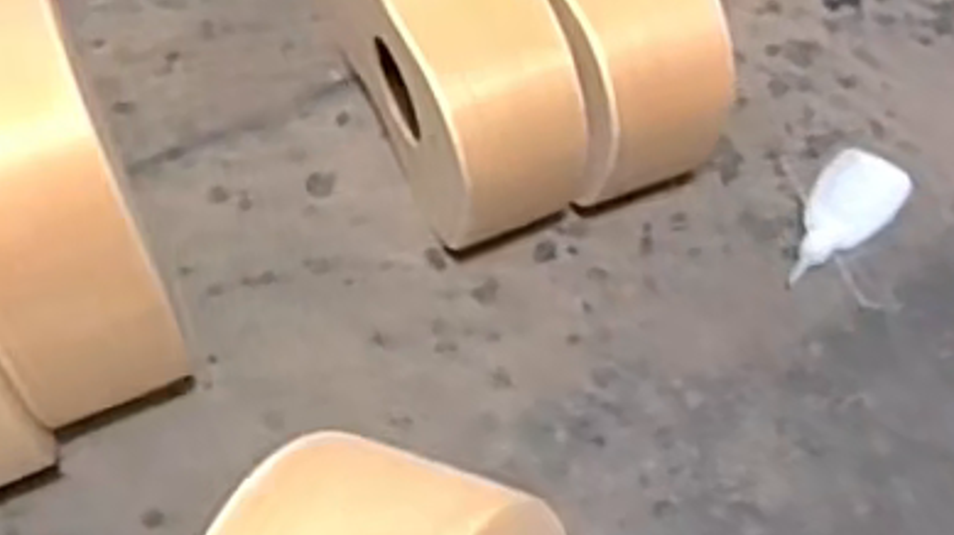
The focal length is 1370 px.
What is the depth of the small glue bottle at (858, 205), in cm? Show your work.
Endpoints: (866, 150), (792, 280)
Actual span ≈ 8.0 cm
Span in pixels = sqrt((866 - 792)^2 + (280 - 150)^2) = 150 px
Depth = focal length * actual span / span in pixels = 1370 * 8.0 / 150 = 73.1 cm
